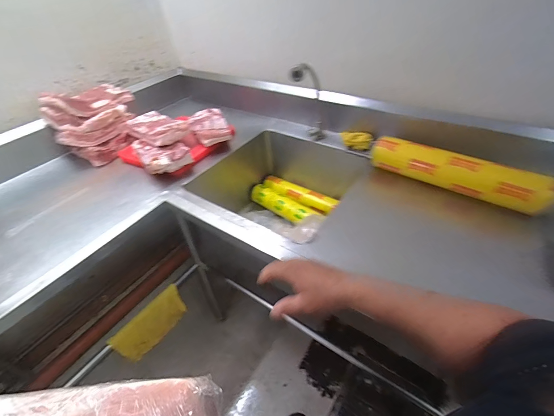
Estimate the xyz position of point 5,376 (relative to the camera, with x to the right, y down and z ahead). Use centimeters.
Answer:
(-119.2, 74.0, 122.8)

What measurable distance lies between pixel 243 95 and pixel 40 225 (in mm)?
990

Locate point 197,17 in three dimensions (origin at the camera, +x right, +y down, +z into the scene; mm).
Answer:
(-365, -876, 1284)

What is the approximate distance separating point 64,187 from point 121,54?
645 millimetres

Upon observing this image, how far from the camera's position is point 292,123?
4.041 feet

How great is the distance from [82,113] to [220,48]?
2.218 ft

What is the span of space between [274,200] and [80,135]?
0.800m

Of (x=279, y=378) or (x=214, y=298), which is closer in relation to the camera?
(x=279, y=378)

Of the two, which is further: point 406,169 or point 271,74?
point 271,74

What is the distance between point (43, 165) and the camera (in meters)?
1.150

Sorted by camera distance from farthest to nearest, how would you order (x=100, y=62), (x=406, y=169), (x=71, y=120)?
(x=100, y=62) → (x=71, y=120) → (x=406, y=169)

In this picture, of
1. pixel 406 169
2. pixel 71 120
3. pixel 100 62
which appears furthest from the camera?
pixel 100 62

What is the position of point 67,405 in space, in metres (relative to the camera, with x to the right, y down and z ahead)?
(-0.182, 0.171, 0.242)

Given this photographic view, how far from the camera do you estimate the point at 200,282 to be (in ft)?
4.607

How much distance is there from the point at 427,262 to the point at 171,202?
30.52 inches

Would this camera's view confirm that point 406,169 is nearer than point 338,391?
Yes

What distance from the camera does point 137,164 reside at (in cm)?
111.8

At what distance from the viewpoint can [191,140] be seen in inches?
45.18

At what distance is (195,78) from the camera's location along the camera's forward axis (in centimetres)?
147.7

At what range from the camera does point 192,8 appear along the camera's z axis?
1.268 meters

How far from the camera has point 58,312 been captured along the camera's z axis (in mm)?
1414

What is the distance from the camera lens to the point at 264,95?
50.18 inches

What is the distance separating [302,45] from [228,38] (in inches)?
14.70
